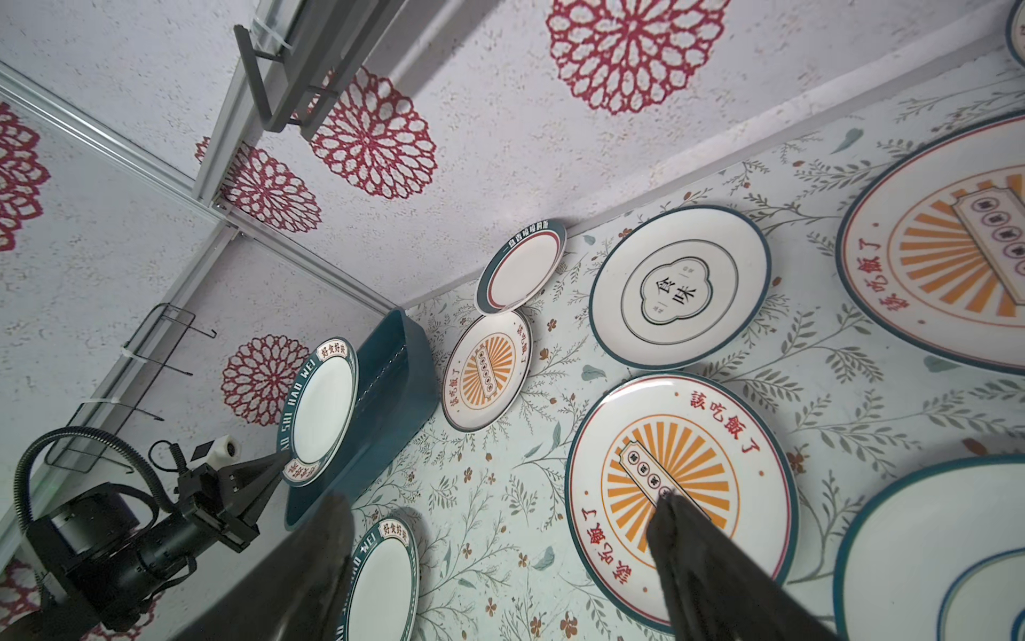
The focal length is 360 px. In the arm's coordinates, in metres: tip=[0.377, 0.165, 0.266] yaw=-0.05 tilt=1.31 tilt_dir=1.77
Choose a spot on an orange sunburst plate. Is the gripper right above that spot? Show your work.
Orange sunburst plate: at (705, 458)
Where the gripper would land: (771, 600)
Offset right in the image ≈ -0.007 m
Offset up in the image ≈ 0.087 m
Image right, in the arm's axes = (cos(yaw), sin(yaw)) = (cos(-0.05), sin(-0.05)) = (0.999, -0.050)
Image up, in the arm's axes = (-sin(yaw), cos(yaw)) = (0.050, 0.999)
Move = offset right × image right + offset up × image up = -0.007 × (0.999, -0.050) + 0.087 × (0.050, 0.999) = (-0.003, 0.087) m
Target = tip + move = (0.377, 0.165) + (-0.003, 0.087) = (0.374, 0.252) m
Length of the move = √((-0.003)² + 0.087²) = 0.087 m
Lined up (within 0.02 m)? 0.087 ≥ 0.02, so no
